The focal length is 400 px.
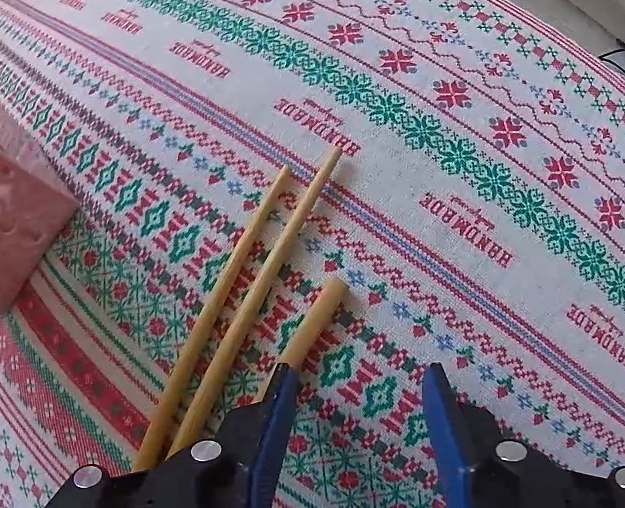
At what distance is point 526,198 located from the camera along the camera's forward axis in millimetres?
143

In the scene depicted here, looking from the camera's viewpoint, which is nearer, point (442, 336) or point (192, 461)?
point (192, 461)

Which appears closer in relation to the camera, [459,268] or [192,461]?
[192,461]

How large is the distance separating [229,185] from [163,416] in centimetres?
8.9

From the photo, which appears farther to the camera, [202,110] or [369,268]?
[202,110]

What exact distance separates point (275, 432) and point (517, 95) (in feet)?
0.539

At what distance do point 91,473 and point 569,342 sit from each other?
157 mm

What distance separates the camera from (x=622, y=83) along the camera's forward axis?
0.500 ft

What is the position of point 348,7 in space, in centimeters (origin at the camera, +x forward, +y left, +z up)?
(17.3, -1.4, 12.2)

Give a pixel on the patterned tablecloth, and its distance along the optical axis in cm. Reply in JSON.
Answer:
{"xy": [493, 123], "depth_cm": 15.1}

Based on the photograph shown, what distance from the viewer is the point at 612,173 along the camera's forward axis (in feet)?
0.464

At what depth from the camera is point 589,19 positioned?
0.484 m

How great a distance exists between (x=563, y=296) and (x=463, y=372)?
1.98 inches

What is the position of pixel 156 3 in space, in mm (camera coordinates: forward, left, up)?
(187, 94, 143)

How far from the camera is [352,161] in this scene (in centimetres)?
15.2

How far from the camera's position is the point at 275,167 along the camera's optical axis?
0.504 ft

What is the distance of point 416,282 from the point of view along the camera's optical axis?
0.138 m

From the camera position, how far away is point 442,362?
130mm
